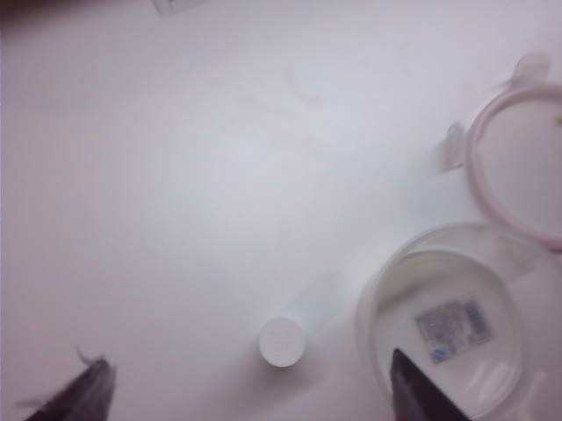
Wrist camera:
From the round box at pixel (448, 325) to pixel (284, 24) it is 31.1 cm.
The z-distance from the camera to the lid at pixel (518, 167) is 36.0 cm.
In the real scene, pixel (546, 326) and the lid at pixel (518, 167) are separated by 13.8 cm, point to point.
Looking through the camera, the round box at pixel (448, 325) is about 33.0 cm away.
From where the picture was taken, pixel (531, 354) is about 32.9 cm away.
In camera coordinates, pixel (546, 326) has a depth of 33.4 cm.
